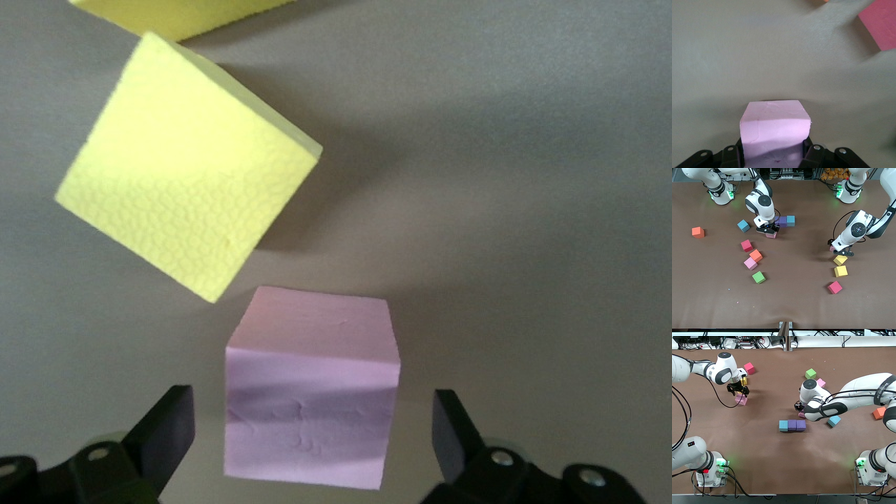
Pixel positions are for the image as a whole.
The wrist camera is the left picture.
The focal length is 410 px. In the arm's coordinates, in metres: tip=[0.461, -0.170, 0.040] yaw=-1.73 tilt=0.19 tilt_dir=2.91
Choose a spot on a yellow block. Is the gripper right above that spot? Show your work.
Yellow block: pixel (184, 174)
Going straight down, the gripper lands at: (314, 410)
Error right in the image: about -0.035 m
Error up in the image: about 0.097 m
Image right, in the arm's axes = (cos(yaw), sin(yaw)) = (cos(-1.73), sin(-1.73)) = (-0.159, -0.987)
Image up, in the arm's axes = (-sin(yaw), cos(yaw)) = (0.987, -0.159)
Move = error right * image right + error up * image up = -0.035 * (-0.159, -0.987) + 0.097 * (0.987, -0.159) = (0.101, 0.019) m
Goal = tip + move = (0.461, -0.170) + (0.101, 0.019) = (0.562, -0.151) m
Distance to move = sqrt(0.101^2 + 0.019^2) = 0.103 m
Lined up (within 0.02 m)? 0.103 >= 0.02, so no
